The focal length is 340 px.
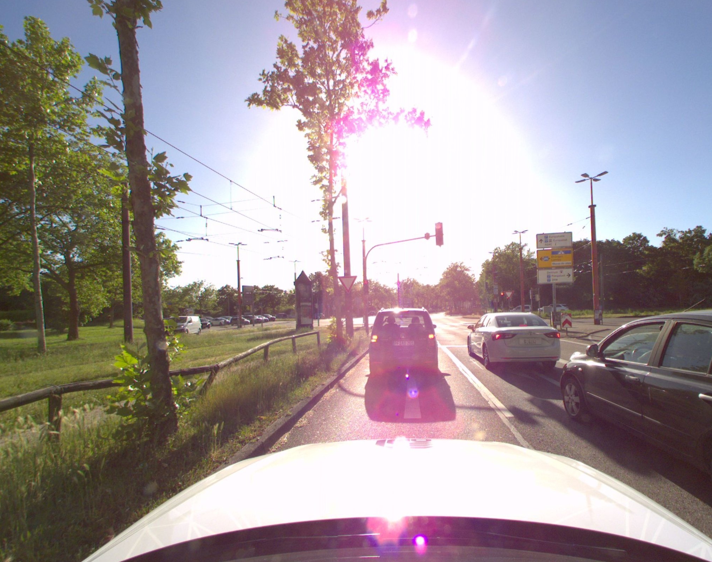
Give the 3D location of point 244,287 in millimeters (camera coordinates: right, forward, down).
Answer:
(-17247, 56979, 1184)

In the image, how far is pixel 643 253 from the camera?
57.2 meters

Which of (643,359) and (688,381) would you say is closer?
(688,381)

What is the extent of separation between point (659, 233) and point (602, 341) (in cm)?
7663

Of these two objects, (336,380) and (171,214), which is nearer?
(171,214)

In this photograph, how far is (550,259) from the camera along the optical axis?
20.9m

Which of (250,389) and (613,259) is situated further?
(613,259)

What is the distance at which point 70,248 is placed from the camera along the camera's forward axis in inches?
1195

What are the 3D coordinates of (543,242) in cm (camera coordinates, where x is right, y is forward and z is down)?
(1217, 2108, -249)

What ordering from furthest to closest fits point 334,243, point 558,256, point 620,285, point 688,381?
point 620,285, point 558,256, point 334,243, point 688,381

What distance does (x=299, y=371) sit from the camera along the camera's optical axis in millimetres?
7581

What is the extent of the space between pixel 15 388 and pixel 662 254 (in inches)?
3280

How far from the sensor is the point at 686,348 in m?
2.82

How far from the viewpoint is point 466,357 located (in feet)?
34.1

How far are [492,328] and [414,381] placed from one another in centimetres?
262

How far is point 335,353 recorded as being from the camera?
10798mm

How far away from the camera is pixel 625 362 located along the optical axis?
10.9 ft

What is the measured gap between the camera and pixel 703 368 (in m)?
2.73

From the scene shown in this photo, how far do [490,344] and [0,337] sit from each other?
42.4 m

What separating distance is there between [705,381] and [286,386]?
5768 mm

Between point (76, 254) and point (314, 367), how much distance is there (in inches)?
1069

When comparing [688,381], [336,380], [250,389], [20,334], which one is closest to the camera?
[688,381]

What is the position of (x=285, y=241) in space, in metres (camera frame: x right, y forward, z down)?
(-4.39, 23.10, -2.47)
